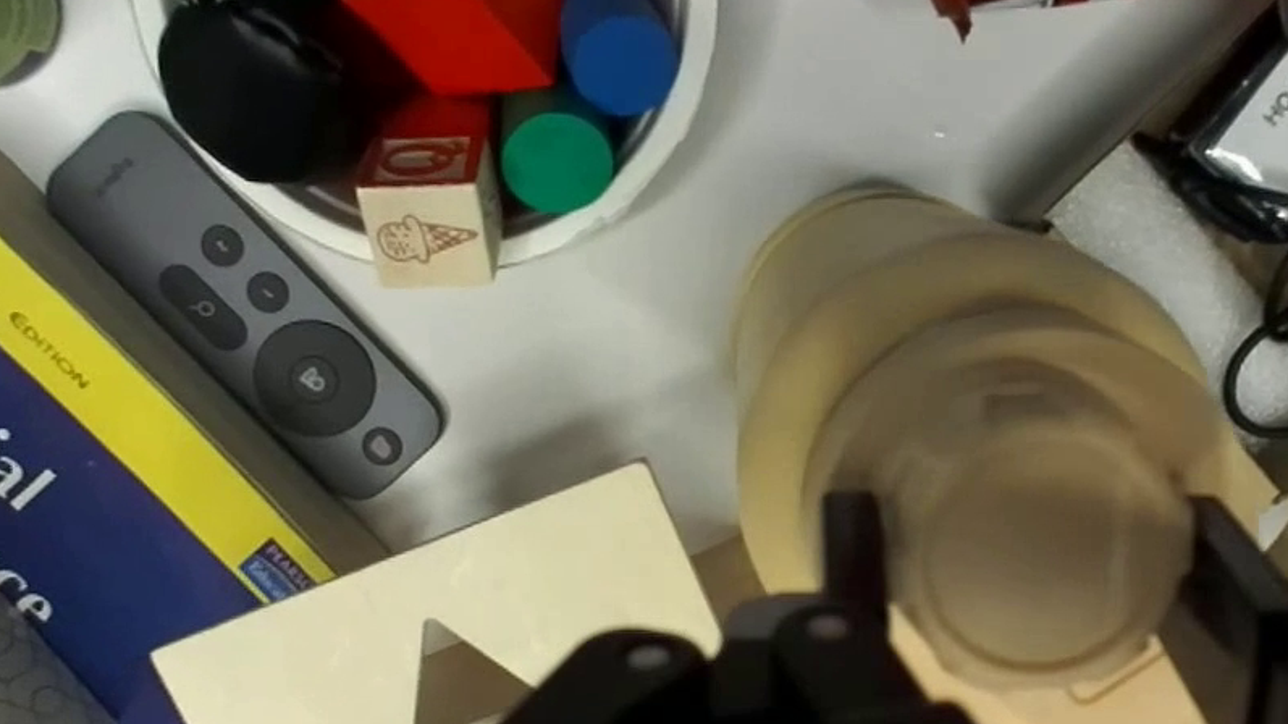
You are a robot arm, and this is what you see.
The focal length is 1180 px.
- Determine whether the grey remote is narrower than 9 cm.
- Yes.
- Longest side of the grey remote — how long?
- 14.1 cm.
